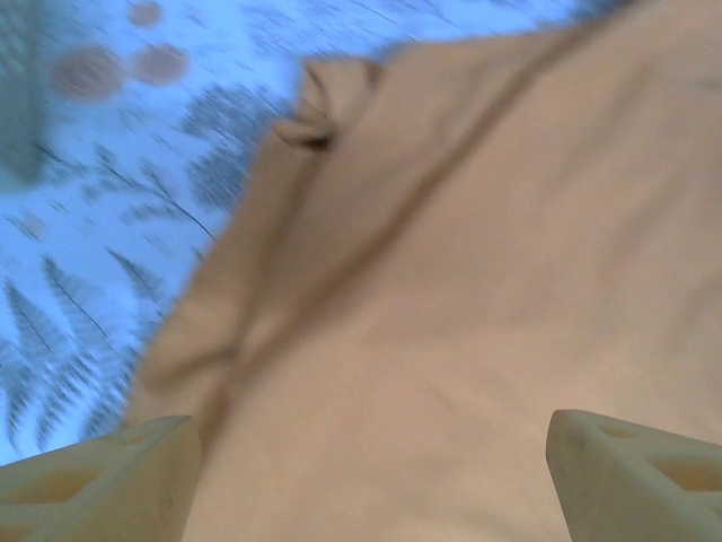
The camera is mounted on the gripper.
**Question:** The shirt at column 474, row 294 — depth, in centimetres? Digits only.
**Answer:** 25.2

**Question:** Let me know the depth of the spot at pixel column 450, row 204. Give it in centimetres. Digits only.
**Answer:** 26.5

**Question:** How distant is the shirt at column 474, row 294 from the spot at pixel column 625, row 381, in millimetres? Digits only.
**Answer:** 102

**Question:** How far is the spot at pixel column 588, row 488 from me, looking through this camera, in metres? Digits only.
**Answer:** 0.079

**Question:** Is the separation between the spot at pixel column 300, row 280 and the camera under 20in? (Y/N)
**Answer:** Y.

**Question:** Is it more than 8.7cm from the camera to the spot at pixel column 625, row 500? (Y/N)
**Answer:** N.

